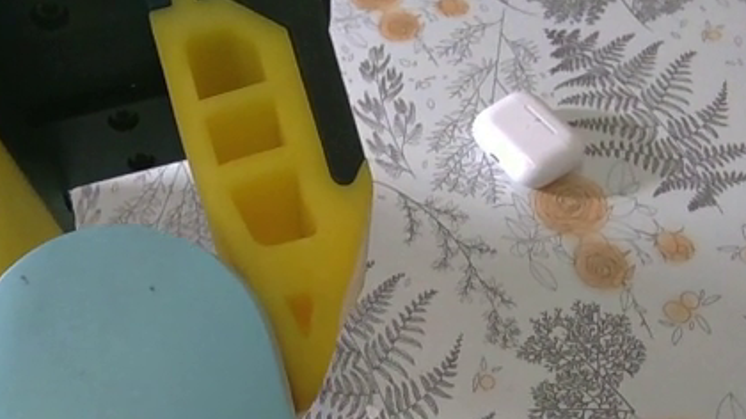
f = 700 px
If the robot picked up the leaf-printed table cloth at [629, 339] and carried it over to the small white box at [519, 130], would it move up or down in the image?
(A) up (B) down
(A) up
Is the small white box at [519, 130] narrow enough for a parallel gripper with a 3 cm stroke?
(A) No (B) Yes
(A) No
